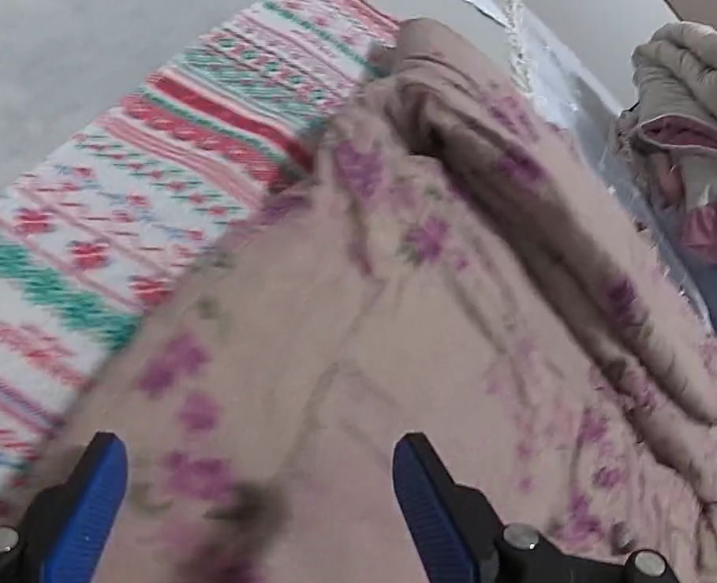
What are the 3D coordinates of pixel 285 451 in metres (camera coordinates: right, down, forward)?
(-0.022, 0.051, 0.147)

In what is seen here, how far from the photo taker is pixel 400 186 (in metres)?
0.241

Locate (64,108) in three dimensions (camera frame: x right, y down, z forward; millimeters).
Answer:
(-136, -92, 190)

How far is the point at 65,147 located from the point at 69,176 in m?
0.018

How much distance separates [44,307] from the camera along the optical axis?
5.73 inches

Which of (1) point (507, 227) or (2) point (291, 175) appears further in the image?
(1) point (507, 227)

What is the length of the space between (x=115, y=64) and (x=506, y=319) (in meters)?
0.252

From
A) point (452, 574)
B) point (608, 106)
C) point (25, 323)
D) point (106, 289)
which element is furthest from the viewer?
point (608, 106)

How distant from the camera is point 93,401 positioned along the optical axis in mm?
120

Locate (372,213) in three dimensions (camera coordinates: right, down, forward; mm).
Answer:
(7, -36, 221)

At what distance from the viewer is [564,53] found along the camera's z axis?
1082 millimetres

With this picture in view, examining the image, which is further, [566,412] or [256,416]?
[566,412]

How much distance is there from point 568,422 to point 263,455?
0.646 ft

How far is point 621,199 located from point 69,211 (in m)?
0.730

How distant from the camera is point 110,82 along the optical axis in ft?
0.704

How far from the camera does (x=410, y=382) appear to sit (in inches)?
7.60

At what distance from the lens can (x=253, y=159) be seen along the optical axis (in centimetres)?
24.2

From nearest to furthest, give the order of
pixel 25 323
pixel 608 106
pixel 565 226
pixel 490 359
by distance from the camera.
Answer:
pixel 25 323 → pixel 490 359 → pixel 565 226 → pixel 608 106

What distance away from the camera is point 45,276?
0.150m

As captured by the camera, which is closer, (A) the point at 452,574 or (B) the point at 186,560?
(A) the point at 452,574

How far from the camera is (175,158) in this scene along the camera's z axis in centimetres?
21.3

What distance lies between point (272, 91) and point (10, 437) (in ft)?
0.796

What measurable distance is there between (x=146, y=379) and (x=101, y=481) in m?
0.050
